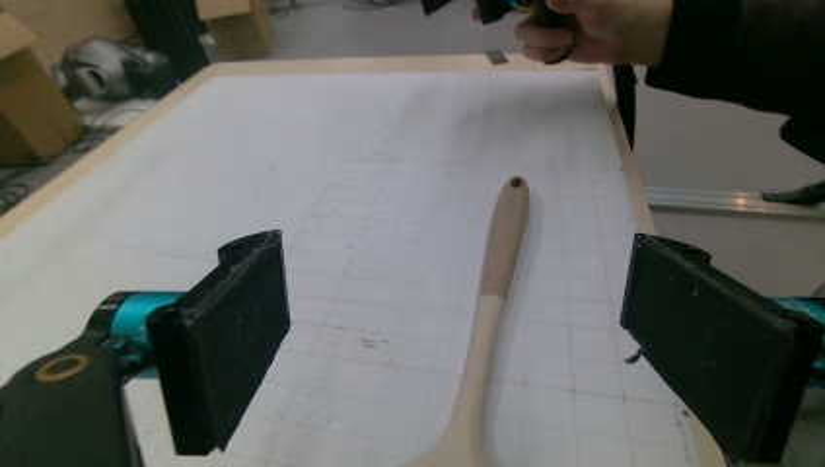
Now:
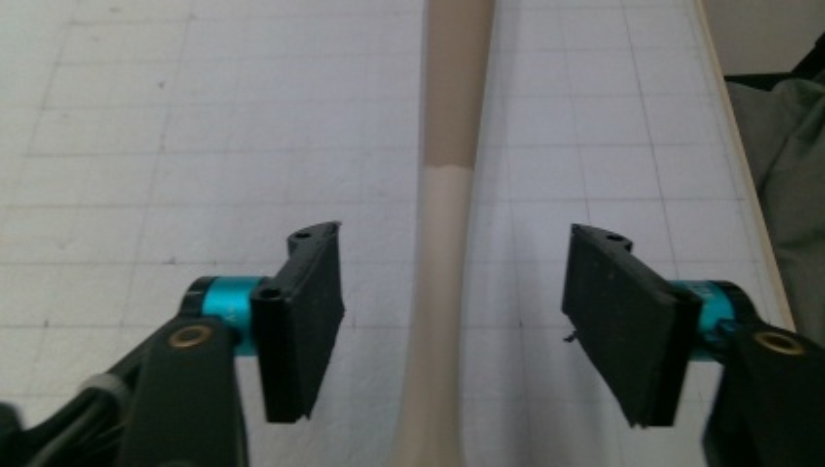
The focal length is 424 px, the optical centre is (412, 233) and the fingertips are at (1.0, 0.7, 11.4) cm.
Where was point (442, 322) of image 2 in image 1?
[480, 375]
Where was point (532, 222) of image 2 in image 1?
[537, 333]
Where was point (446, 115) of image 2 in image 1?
[493, 270]
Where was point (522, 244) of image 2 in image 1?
[530, 343]
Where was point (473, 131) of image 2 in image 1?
[507, 280]
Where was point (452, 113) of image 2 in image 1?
[497, 270]
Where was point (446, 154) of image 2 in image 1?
[492, 289]
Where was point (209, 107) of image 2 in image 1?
[371, 259]
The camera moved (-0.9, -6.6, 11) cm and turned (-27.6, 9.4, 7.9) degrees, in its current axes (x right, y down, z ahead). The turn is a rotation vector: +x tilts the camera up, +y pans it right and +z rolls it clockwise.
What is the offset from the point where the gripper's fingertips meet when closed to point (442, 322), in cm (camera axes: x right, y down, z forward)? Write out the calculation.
Match in image 1: (480, 375)
Lens distortion: small
Without the rotation = (480, 375) rotated by (27.6, -9.4, -7.9) degrees = (412, 160)
Disparity in y = 160 - 322 = -162 px
Pixels from centre = 160 - 233 = -73 px
Depth = (focal length * move down - pixels from centre * move ahead) / disparity = (424 * (-6.6) - (-73) * 11) / (-162) = (-2798.4 - (-803)) / (-162) = -1995.4 / (-162) = 12.3 cm
Right of the camera = (x - centre x) * depth / focal length = (442 - 412) * 12.3 / 424 = 0.9 cm
Down from the camera = (y - centre y) * depth / focal length = (322 - 233) * 12.3 / 424 = 2.6 cm
From the fingertips = (right, down, depth) - fingertips = (0.9, 2.6, 12.3) - (1.0, 0.7, 11.4) = (-0.1, 1.9, 0.9) cm
Between the fingers? no
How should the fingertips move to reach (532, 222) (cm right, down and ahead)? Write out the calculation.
Match in image 1: (537, 333)
Lens distortion: small
Without the rotation = (537, 333) rotated by (27.6, -9.4, -7.9) degrees = (462, 112)
Disparity in y = 112 - 222 = -110 px
Pixels from centre = 112 - 233 = -121 px
Depth = (focal length * move down - pixels from centre * move ahead) / disparity = (424 * (-6.6) - (-121) * 11) / (-110) = (-2798.4 - (-1331)) / (-110) = -1467.4 / (-110) = 13.3 cm
Right of the camera = (x - centre x) * depth / focal length = (532 - 412) * 13.3 / 424 = 3.8 cm
Down from the camera = (y - centre y) * depth / focal length = (222 - 233) * 13.3 / 424 = -0.3 cm
From the fingertips = (right, down, depth) - fingertips = (3.8, -0.3, 13.3) - (1.0, 0.7, 11.4) = (2.8, -1.0, 1.9) cm
Between the fingers? no
